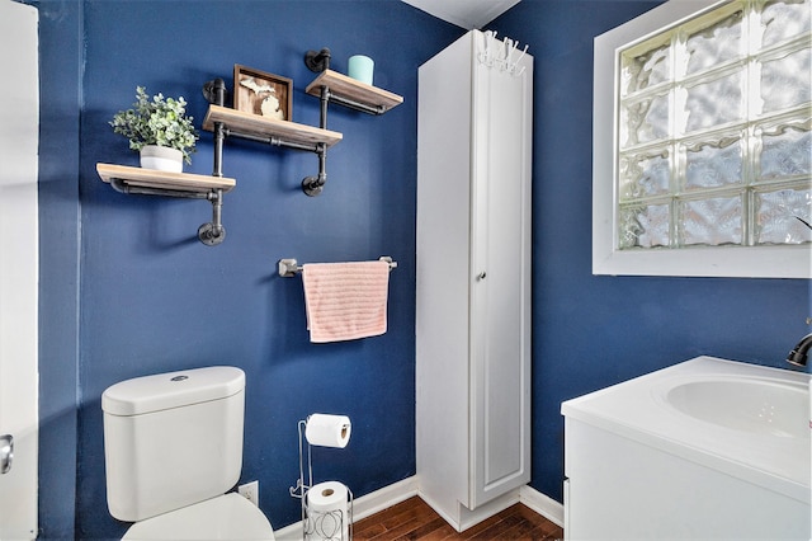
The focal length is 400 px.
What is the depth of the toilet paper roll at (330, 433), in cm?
136.0
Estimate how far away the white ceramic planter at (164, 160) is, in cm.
117.3
